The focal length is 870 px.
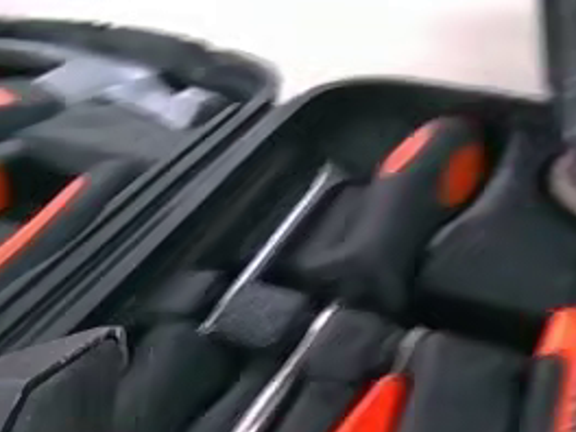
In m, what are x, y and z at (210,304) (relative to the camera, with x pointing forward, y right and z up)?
(0.198, -0.018, -0.020)

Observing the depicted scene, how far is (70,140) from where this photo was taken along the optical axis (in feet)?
0.86

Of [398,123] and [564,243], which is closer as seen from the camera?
[564,243]

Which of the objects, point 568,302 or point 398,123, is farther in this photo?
point 398,123

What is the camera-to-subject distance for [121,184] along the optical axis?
0.23m

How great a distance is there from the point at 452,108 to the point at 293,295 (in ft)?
0.35

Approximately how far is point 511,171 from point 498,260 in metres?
0.04

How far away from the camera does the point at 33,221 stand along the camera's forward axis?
0.22 metres

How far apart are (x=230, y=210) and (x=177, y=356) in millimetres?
63

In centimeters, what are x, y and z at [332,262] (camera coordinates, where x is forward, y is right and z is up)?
(20.7, 1.1, -1.2)

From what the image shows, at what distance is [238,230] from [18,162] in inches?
2.80

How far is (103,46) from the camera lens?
0.32 m

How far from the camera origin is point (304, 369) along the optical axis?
17.8cm

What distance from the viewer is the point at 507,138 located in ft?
0.86

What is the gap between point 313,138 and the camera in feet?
0.91

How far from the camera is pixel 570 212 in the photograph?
0.23m

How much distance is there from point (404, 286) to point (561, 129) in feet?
0.28

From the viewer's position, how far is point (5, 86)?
29.4 cm

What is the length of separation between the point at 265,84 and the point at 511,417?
152 mm

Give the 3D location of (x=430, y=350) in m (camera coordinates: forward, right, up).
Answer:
(0.180, 0.030, -0.029)
